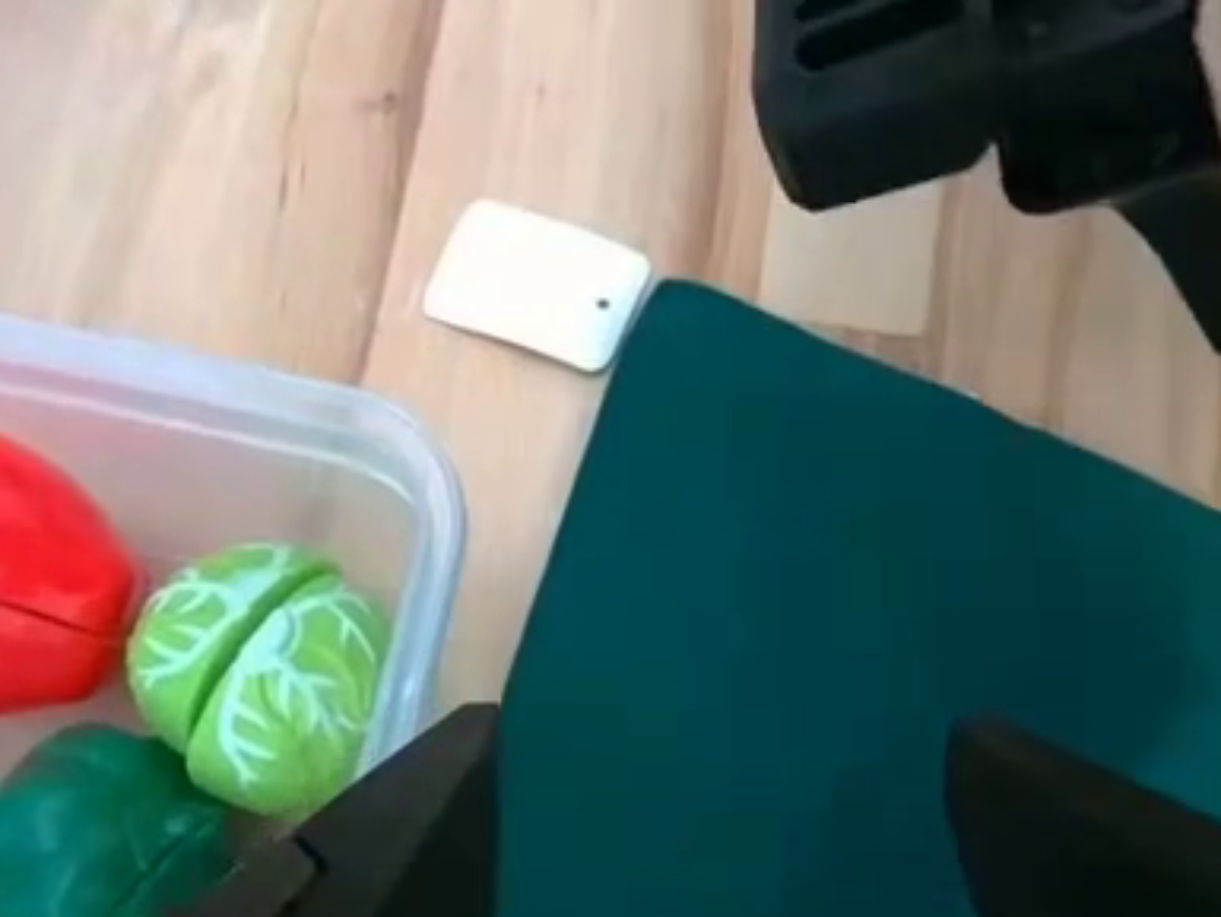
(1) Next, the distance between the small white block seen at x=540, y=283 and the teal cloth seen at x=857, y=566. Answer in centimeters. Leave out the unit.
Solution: 10
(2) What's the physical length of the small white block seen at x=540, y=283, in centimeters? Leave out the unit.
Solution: 5
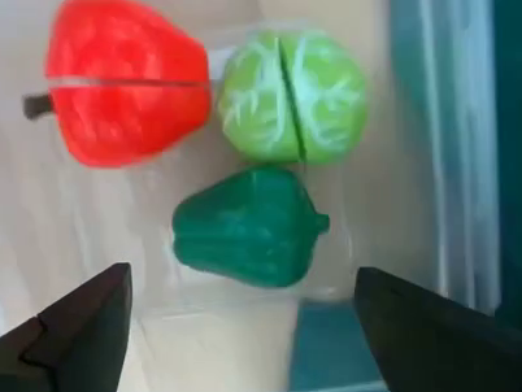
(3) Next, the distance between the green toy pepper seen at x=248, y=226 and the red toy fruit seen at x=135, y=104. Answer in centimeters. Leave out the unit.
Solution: 6
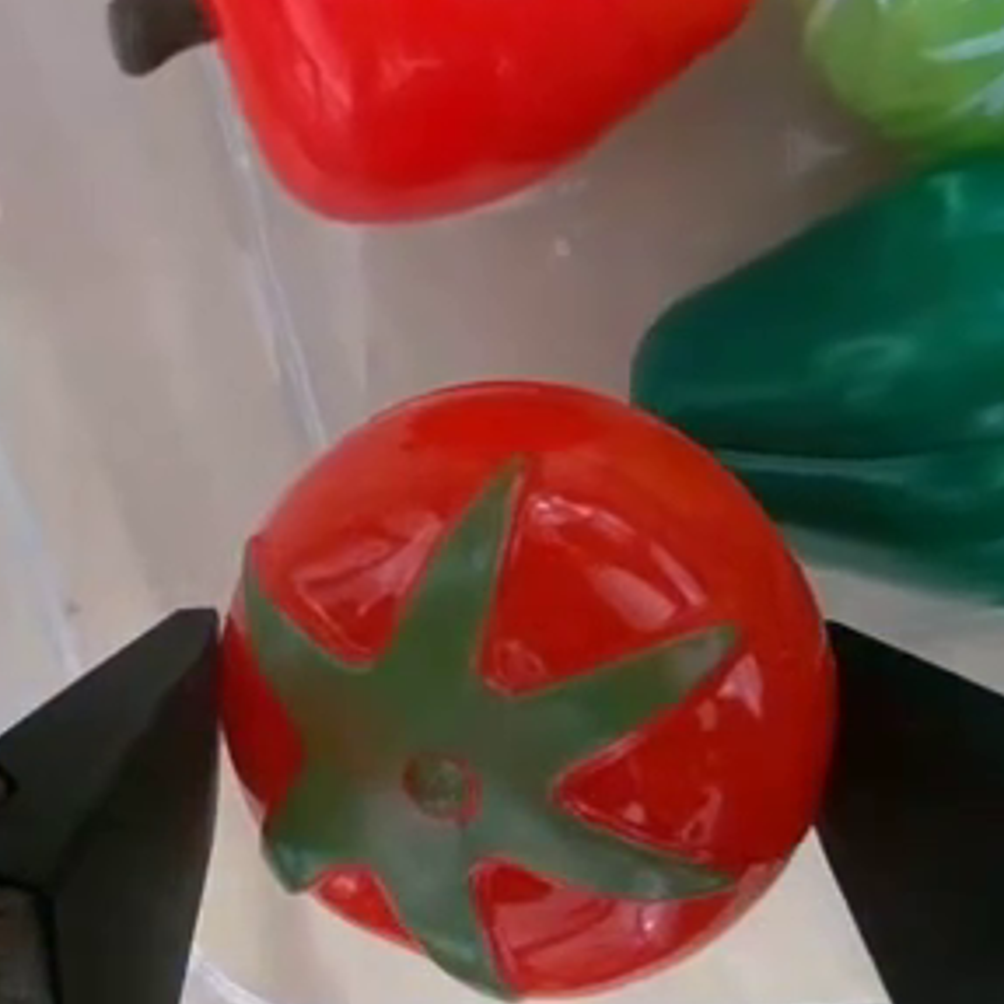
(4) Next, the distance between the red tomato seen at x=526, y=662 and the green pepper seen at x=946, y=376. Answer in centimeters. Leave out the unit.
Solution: 5
